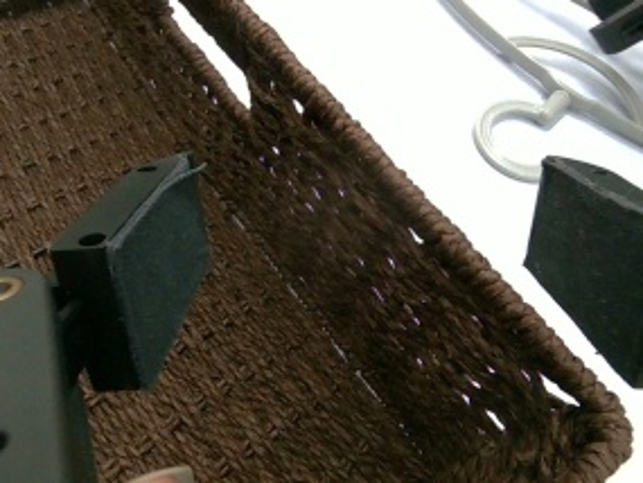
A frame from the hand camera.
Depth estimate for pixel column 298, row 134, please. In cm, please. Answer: 16.2 cm
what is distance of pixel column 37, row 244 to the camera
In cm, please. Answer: 23.2 cm
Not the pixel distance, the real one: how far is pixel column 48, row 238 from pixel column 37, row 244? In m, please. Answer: 0.006 m
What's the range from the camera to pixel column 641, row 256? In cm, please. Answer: 7.9 cm
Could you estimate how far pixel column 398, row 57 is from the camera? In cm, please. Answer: 33.5 cm
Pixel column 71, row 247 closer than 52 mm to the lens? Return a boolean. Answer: false
